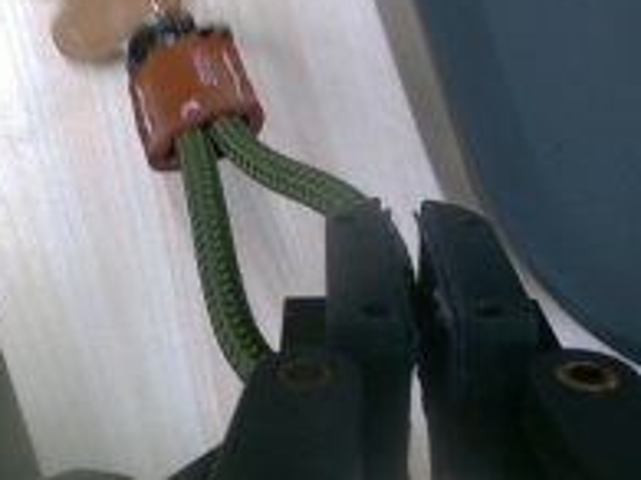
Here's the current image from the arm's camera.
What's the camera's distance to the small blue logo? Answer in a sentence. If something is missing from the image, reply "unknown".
unknown
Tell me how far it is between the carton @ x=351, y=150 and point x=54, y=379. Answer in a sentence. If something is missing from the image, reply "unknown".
unknown
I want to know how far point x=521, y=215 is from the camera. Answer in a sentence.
Measured from the camera, point x=521, y=215 is 18.8 cm away.
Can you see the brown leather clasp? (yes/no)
Yes.
